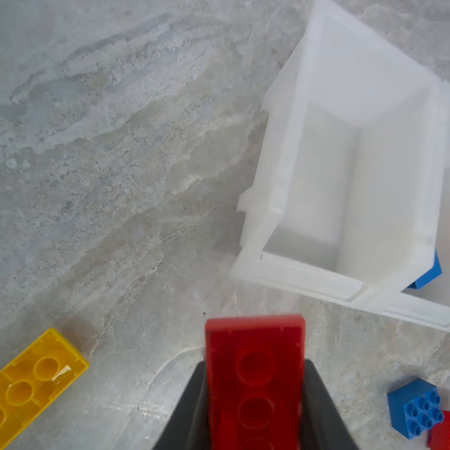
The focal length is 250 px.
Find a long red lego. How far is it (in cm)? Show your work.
Position in the image: (254, 374)
Edge pixels: (208, 382), (302, 382)
Size in the image = 302 − 208 = 94 px
Actual size ≈ 2.8 cm
Distance = focal length × actual size / size in the image = 250 × 2.8 / 94 = 7.4 cm
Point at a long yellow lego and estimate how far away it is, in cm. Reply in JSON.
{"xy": [12, 392], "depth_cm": 14.2}
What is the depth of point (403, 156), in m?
0.20
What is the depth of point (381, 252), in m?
0.20
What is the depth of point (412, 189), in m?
0.19
